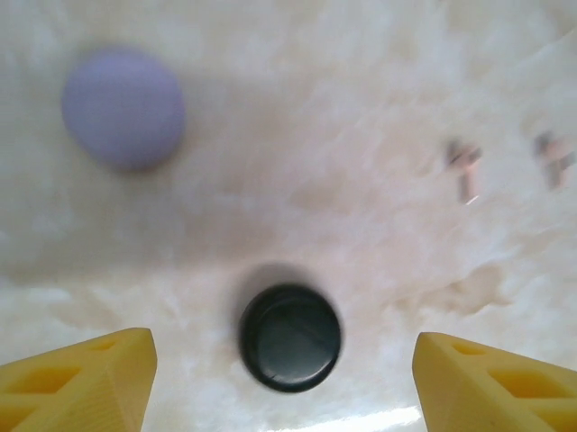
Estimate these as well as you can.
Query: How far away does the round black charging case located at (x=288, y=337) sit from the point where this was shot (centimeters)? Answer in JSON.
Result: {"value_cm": 15.8}
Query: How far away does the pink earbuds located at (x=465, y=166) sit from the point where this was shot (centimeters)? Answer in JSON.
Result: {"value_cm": 20.2}
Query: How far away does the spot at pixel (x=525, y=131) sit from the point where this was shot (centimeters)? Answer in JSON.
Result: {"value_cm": 22.7}
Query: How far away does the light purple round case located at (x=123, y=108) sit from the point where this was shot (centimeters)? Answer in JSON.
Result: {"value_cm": 14.5}
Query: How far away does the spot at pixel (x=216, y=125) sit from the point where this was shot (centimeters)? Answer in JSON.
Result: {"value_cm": 17.4}
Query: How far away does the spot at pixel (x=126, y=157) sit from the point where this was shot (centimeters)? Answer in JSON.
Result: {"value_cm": 14.9}
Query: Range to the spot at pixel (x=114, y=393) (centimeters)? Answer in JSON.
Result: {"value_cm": 7.1}
